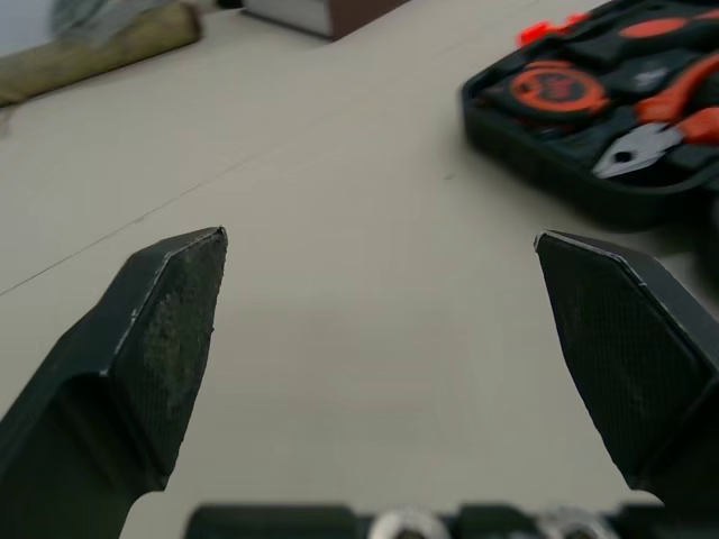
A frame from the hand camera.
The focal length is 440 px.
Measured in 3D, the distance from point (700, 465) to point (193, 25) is 21.8in.
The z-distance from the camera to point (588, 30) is 11.8in.
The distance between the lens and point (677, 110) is 9.0in.
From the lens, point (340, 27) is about 17.9in away.
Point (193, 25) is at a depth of 18.7in.
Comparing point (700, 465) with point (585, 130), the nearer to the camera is point (700, 465).
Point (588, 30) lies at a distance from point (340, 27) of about 9.8in.
